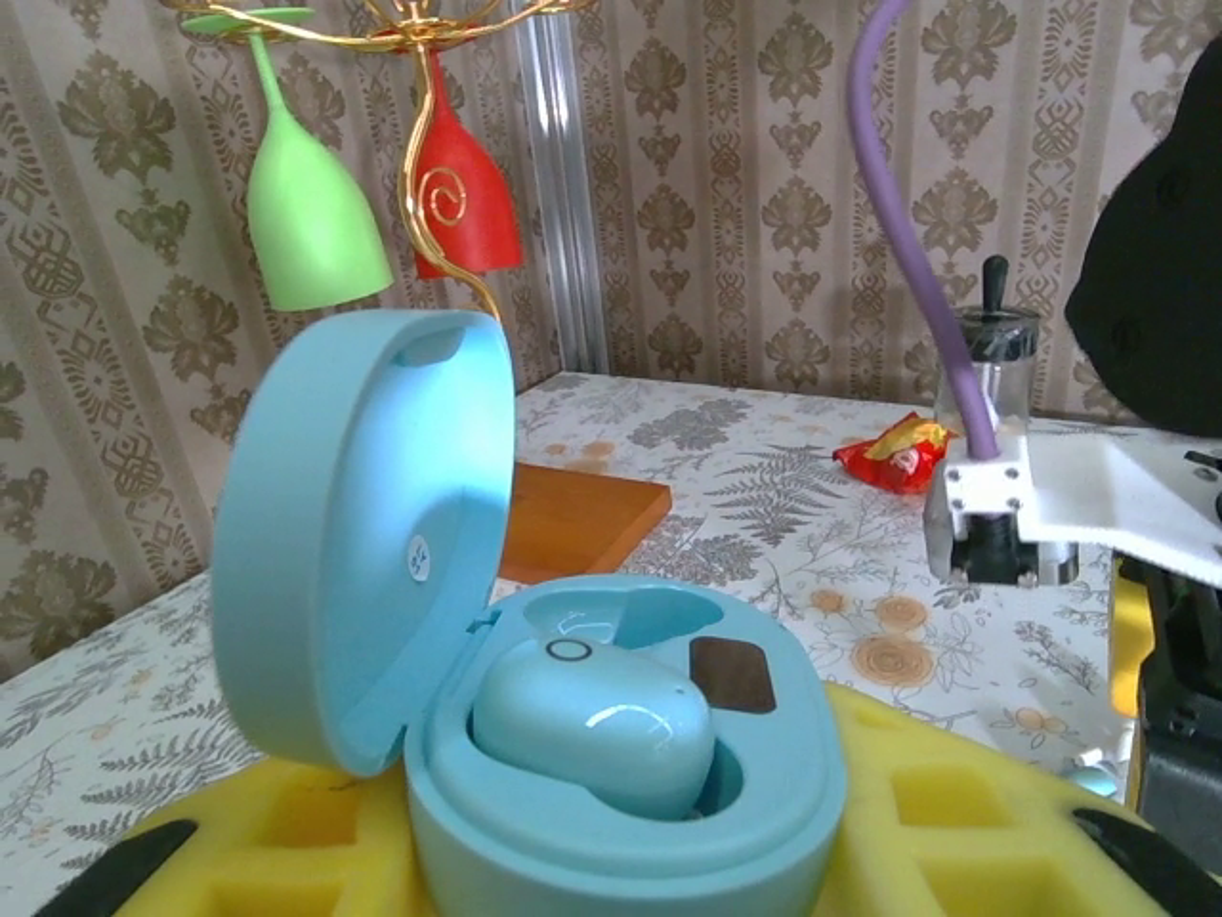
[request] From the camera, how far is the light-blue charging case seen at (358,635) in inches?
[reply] approximately 2.7 in
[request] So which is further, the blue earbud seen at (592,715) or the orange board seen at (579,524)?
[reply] the orange board
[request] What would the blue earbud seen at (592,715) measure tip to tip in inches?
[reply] approximately 0.8 in
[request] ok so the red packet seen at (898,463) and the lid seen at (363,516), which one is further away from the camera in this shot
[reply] the red packet
